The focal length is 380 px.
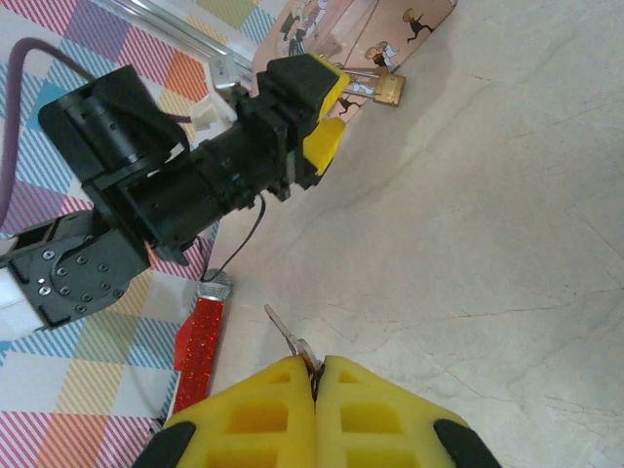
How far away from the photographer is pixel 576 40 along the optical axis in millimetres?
252

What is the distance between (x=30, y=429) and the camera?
1.974ft

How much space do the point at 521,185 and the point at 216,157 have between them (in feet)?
0.69

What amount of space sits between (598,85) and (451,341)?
7.28 inches

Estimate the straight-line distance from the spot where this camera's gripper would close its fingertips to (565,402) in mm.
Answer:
177

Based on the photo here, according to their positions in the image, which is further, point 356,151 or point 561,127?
point 356,151

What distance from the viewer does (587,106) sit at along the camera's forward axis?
0.766ft

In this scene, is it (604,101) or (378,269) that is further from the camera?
(378,269)

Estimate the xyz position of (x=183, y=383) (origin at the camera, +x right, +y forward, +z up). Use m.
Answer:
(-0.173, 0.534, -0.208)

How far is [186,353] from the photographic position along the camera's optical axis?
0.55 meters

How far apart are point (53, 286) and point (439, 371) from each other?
0.26 m

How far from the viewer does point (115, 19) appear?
2.322 ft

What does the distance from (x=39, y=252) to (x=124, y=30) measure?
25.64 inches

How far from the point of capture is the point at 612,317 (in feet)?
0.63

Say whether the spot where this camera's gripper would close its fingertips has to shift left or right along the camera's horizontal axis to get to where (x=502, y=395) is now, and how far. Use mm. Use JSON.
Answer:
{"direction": "right", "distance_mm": 114}

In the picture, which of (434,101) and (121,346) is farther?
(121,346)

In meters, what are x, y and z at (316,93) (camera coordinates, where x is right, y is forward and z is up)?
(0.007, 0.283, 0.105)

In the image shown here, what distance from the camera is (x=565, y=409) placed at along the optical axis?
197mm

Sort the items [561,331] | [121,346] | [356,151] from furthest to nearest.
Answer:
1. [121,346]
2. [356,151]
3. [561,331]

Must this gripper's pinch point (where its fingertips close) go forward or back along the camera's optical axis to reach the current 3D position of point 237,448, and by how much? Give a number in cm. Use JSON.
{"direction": "back", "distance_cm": 3.4}

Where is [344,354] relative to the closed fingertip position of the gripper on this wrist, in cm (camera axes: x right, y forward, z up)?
(3.2, 25.0, -7.2)

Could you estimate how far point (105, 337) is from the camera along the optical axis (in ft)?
2.19

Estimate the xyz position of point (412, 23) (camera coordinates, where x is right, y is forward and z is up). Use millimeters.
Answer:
(102, 367, 204)

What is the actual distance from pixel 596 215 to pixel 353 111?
289mm

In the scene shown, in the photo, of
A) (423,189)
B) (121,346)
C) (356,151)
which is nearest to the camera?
(423,189)

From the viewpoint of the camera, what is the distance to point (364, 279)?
1.154 ft

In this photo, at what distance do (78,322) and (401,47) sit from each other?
645 mm
